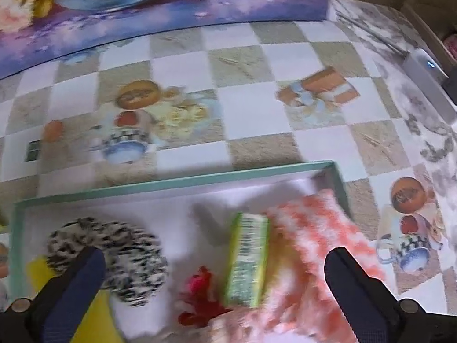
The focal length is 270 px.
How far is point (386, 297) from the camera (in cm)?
6.6
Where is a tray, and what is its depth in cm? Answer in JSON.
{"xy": [173, 187], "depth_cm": 21.9}
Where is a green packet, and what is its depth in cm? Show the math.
Position in the image: (247, 258)
Edges: (228, 258), (266, 264)
Size in pixels = √((266 − 228)² + (264 − 258)²) = 38 px
Physical size ≈ 2.5 cm
Distance = focal length × physical size / size in pixels = 270 × 2.5 / 38 = 17.8 cm
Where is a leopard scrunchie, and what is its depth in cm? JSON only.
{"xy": [115, 251], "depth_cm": 16.7}
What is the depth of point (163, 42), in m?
0.31
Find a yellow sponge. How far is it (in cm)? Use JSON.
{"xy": [96, 335], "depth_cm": 15.9}
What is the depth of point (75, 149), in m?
0.26
